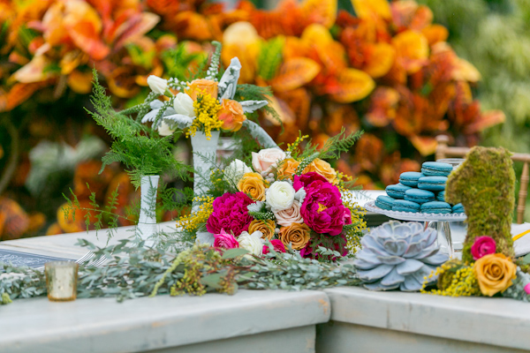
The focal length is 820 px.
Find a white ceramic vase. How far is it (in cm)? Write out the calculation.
Location: (203, 161)
Edge pixels: (196, 209), (212, 131)
Span in the image = √((212 - 196)² + (209 - 131)²) = 80 px
Actual span ≈ 16.1 cm
Depth = focal length · actual span / span in the image = 820 · 16.1 / 80 = 165.0 cm
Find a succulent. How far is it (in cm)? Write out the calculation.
Location: (398, 257)
Edge pixels: (355, 266), (438, 246)
Span in the image = √((438 - 355)² + (266 - 246)²) = 85 px
Actual span ≈ 13.8 cm
Depth = focal length · actual span / span in the image = 820 · 13.8 / 85 = 133.1 cm
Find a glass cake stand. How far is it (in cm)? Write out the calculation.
Location: (428, 219)
Edge pixels: (366, 203), (450, 231)
Span in the image = √((450 - 366)² + (231 - 203)²) = 89 px
Actual span ≈ 17.5 cm
Depth = focal length · actual span / span in the image = 820 · 17.5 / 89 = 161.2 cm
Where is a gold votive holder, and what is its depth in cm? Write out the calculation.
Location: (61, 281)
Edge pixels: (60, 261), (62, 301)
Span in the image = √((62 - 60)² + (301 - 261)²) = 40 px
Actual span ≈ 6.2 cm
Depth = focal length · actual span / span in the image = 820 · 6.2 / 40 = 127.1 cm
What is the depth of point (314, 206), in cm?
148.6
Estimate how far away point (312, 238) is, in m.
1.517
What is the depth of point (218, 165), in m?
1.663
